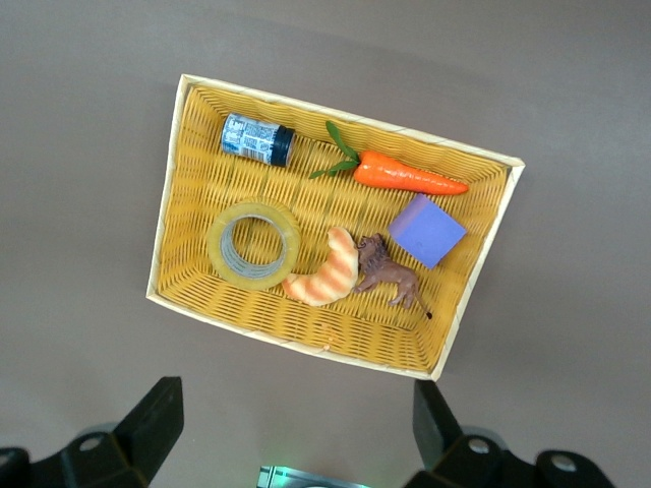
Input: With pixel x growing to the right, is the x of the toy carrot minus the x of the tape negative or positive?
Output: Positive.
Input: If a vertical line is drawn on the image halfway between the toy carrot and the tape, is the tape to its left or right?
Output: Left.
